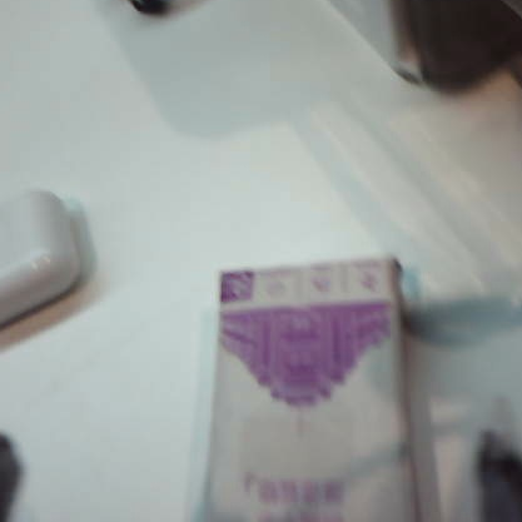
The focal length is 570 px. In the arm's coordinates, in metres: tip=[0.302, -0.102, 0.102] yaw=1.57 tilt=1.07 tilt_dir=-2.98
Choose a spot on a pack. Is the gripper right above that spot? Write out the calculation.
Pack: pixel (314, 411)
Spot straight below the gripper: (313, 486)
Error right in the image: about 0.000 m
Error up in the image: about 0.017 m
Image right, in the arm's axes = (cos(yaw), sin(yaw)) = (cos(1.57), sin(1.57)) = (0.001, 1.000)
Image up, in the arm's axes = (-sin(yaw), cos(yaw)) = (-1.000, 0.001)
Move = error right * image right + error up * image up = 0.000 * (0.001, 1.000) + 0.017 * (-1.000, 0.001) = (-0.017, 0.000) m
New position = tip + move = (0.302, -0.102) + (-0.017, 0.000) = (0.285, -0.102) m
Distance to move = sqrt((-0.017)^2 + 0.000^2) = 0.017 m
Lined up (within 0.02 m)? 0.017 < 0.02, so yes
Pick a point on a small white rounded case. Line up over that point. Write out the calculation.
Small white rounded case: pixel (6, 261)
Spot straight below the gripper: (313, 486)
Error right in the image: about -0.112 m
Error up in the image: about 0.073 m
Image right, in the arm's axes = (cos(yaw), sin(yaw)) = (cos(1.57), sin(1.57)) = (0.001, 1.000)
Image up, in the arm's axes = (-sin(yaw), cos(yaw)) = (-1.000, 0.001)
Move = error right * image right + error up * image up = -0.112 * (0.001, 1.000) + 0.073 * (-1.000, 0.001) = (-0.073, -0.112) m
New position = tip + move = (0.302, -0.102) + (-0.073, -0.112) = (0.229, -0.214) m
Distance to move = sqrt((-0.073)^2 + (-0.112)^2) = 0.134 m
Lined up already (within 0.02 m)? 0.134 >= 0.02, so no
